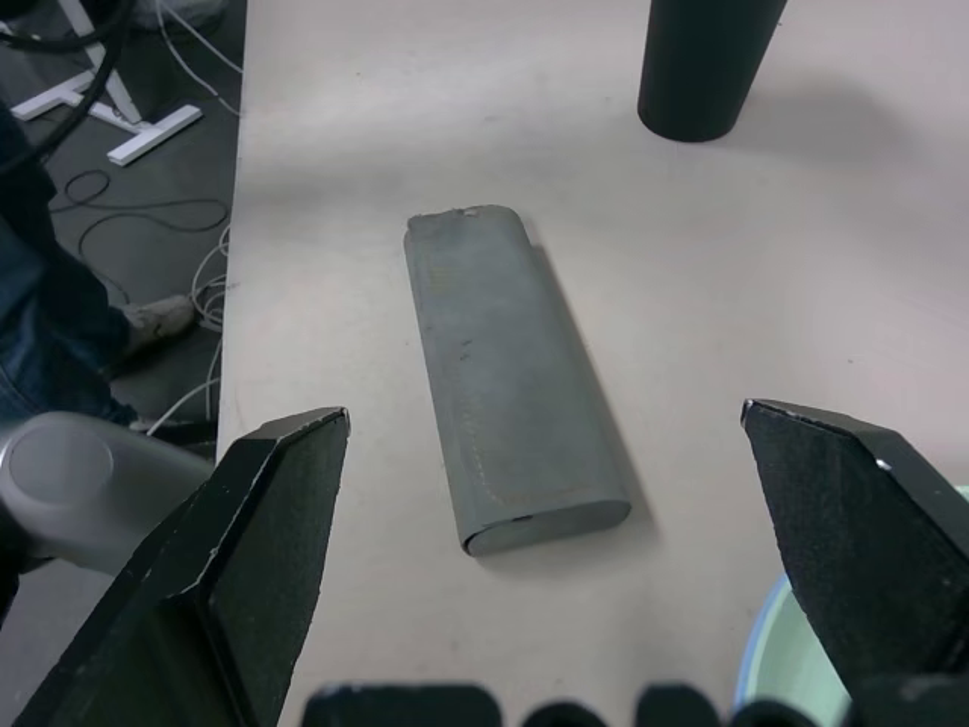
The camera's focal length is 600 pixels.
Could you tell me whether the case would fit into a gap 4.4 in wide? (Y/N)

Y

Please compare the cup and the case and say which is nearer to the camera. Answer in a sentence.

From the camera's viewpoint, the closer of the cup and the case is the case.

